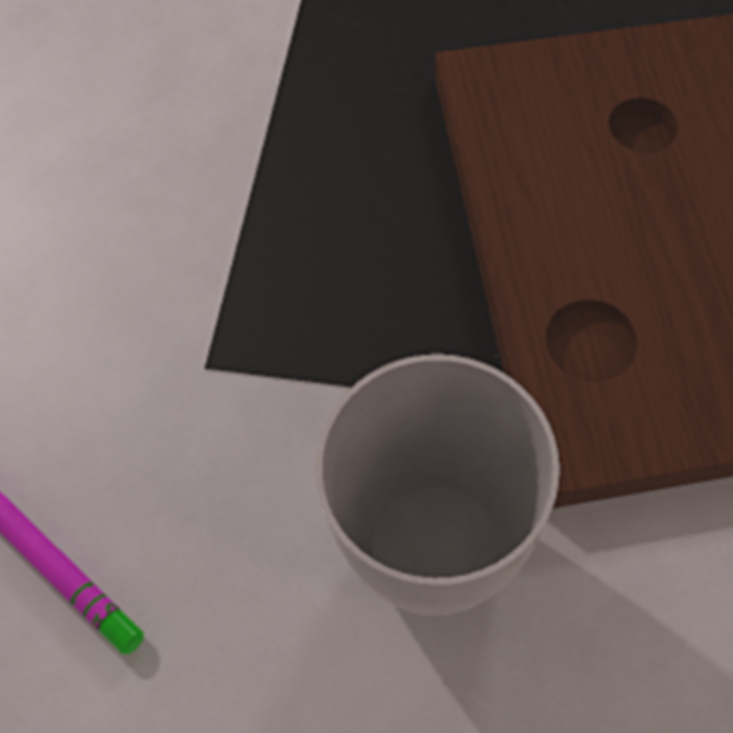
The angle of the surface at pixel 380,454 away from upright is 9°.
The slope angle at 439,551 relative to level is 0°.
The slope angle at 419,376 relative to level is 89°.
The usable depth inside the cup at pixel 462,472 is 2.7 inches.
